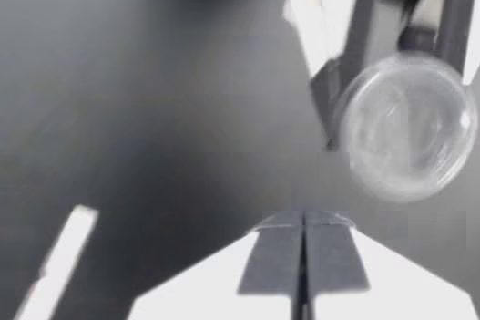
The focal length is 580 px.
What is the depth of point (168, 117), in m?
0.30
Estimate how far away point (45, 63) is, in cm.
27.5
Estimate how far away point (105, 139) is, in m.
0.27
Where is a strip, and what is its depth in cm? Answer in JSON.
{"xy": [45, 292], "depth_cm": 21.7}
